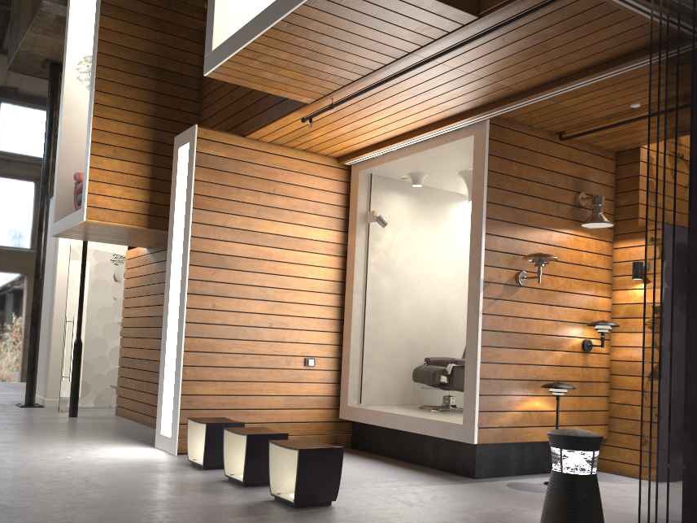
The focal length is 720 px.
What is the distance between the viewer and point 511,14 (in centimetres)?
437

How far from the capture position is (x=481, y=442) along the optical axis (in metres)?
5.82

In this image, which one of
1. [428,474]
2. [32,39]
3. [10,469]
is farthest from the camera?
[32,39]

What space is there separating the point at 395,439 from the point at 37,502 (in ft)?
11.5

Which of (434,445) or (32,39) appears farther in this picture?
(32,39)

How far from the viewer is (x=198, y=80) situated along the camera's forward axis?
8.19 m

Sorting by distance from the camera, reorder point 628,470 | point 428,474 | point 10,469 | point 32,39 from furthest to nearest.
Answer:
point 32,39 > point 628,470 > point 428,474 > point 10,469

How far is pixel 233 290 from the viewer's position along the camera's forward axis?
6933 mm

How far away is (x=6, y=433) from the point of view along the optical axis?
7351 mm

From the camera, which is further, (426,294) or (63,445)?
(426,294)

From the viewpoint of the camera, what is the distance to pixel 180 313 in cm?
670

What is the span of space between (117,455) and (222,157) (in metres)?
2.94

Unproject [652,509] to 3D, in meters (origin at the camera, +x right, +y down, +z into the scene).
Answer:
(1.45, 1.18, 3.36)

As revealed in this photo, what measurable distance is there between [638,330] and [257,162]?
13.0 feet

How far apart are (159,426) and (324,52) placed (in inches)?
154

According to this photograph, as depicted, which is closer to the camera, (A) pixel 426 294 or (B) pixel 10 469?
(B) pixel 10 469

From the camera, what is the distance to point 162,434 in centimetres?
680

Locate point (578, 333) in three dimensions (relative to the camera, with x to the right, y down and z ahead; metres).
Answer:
(2.11, 0.66, 6.60)

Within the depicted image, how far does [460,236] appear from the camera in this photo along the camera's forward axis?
8387 mm

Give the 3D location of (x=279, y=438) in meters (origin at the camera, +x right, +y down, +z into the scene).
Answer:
(-0.51, 1.32, 5.28)

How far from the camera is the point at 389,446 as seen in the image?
7.00 meters

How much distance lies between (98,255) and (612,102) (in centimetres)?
751

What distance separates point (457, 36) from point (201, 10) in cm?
450
